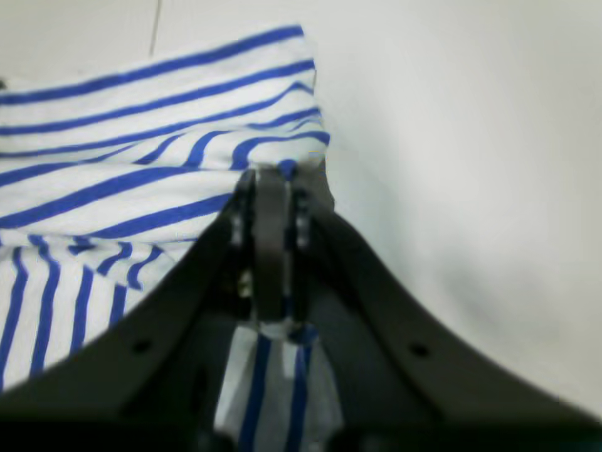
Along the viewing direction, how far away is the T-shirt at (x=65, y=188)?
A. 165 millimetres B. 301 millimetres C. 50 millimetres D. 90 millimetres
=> A. 165 millimetres
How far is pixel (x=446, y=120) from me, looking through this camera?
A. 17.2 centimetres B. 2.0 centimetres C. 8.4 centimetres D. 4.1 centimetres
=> A. 17.2 centimetres
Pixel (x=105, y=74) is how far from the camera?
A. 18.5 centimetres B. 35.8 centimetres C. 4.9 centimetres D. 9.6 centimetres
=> A. 18.5 centimetres
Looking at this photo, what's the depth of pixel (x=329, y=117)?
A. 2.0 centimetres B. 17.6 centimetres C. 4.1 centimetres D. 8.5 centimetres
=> B. 17.6 centimetres
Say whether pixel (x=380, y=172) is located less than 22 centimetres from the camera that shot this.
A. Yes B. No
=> A. Yes
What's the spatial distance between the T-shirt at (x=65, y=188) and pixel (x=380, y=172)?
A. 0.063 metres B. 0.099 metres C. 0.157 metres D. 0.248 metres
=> C. 0.157 metres
